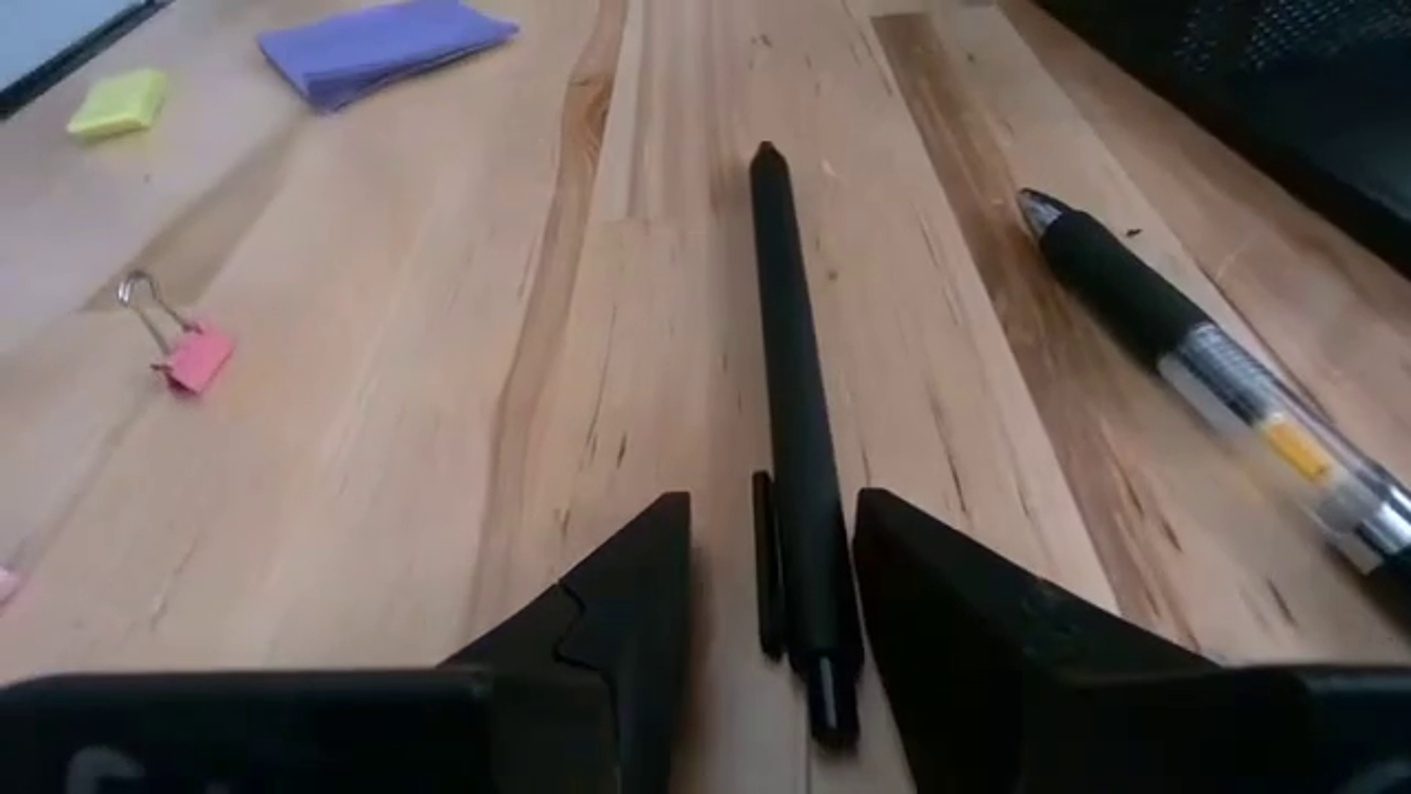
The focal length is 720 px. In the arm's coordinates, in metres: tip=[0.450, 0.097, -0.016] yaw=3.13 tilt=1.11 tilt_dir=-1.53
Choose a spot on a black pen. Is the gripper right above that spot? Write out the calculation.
Black pen: at (799, 462)
Going straight down, the gripper lands at: (790, 518)
Offset right in the picture ≈ 0.002 m
Offset up in the picture ≈ 0.009 m
Picture right, in the arm's axes = (cos(yaw), sin(yaw)) = (cos(3.13), sin(3.13)) = (-1.000, 0.012)
Picture up, in the arm's axes = (-sin(yaw), cos(yaw)) = (-0.012, -1.000)
Move = offset right * picture right + offset up * picture up = 0.002 * (-1.000, 0.012) + 0.009 * (-0.012, -1.000) = (-0.002, -0.009) m
Target = tip + move = (0.450, 0.097) + (-0.002, -0.009) = (0.448, 0.088) m
Distance to move = sqrt((-0.002)^2 + (-0.009)^2) = 0.009 m
Lined up (within 0.02 m)? 0.009 < 0.02, so yes
